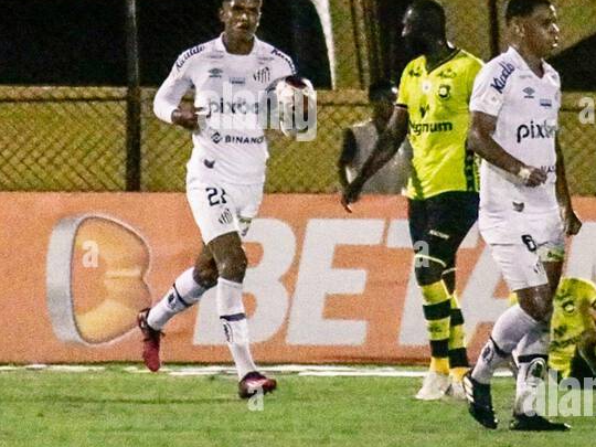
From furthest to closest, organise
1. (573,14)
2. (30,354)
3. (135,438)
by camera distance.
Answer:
(573,14), (30,354), (135,438)

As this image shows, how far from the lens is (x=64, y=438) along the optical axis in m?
14.0

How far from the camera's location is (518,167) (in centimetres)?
1401

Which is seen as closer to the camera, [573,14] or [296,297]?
[296,297]

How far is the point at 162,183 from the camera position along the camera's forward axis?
20.6 metres

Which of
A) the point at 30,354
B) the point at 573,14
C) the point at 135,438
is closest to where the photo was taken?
the point at 135,438

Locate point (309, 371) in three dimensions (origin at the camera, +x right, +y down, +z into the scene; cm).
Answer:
(8, 99, 1923)

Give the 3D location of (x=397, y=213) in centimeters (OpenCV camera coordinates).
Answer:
(69, -7, 1981)

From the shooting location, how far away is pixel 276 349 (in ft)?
64.4

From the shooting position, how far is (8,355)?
19388 mm

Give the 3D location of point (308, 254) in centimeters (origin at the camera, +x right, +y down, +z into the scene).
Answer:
(7, 21, 1968)

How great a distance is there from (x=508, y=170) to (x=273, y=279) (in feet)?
19.0

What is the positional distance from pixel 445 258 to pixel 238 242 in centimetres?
133

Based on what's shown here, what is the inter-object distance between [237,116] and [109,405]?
71.6 inches

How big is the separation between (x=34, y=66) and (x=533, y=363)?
8.45 metres

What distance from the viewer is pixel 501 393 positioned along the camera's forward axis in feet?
57.2

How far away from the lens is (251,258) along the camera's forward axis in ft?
64.2

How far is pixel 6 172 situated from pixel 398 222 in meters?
2.83

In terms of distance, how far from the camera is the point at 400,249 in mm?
19770

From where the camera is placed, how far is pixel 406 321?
1977 centimetres

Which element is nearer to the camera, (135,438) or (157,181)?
(135,438)

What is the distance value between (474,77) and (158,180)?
169 inches

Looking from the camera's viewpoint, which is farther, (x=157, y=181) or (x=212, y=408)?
(x=157, y=181)
